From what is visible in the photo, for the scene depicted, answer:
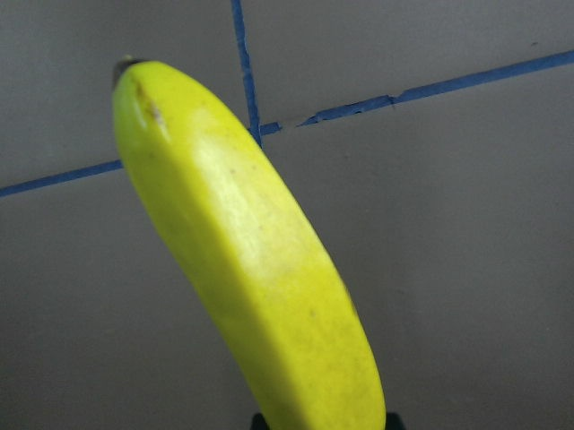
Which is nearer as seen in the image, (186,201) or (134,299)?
(186,201)

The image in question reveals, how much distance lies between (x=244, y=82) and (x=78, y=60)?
0.668 ft

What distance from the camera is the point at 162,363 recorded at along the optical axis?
15.82 inches

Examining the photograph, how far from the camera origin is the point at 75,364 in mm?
429

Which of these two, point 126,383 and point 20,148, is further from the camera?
point 20,148

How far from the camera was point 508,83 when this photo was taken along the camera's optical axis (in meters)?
0.339

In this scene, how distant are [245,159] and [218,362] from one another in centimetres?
32.0

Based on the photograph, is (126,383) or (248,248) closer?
(248,248)

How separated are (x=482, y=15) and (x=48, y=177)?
460 mm

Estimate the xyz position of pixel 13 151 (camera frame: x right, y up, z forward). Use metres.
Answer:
(-0.315, 0.071, 0.475)

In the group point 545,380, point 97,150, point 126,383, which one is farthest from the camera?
point 97,150

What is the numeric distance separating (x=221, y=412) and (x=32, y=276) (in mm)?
257

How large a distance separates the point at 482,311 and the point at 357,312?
99 millimetres

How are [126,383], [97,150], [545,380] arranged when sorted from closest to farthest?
[545,380]
[126,383]
[97,150]

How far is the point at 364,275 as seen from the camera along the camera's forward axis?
14.07 inches

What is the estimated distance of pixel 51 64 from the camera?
47.0cm

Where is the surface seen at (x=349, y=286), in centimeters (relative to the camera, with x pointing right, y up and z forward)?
(5.3, -6.3, 36.0)

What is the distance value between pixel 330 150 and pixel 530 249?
18.1 cm

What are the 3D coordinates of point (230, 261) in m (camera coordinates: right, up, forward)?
(-0.014, -0.012, 0.101)

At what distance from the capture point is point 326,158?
1.231 feet

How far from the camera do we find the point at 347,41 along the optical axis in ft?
1.242

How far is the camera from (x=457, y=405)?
330 mm

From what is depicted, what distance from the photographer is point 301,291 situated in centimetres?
10.8
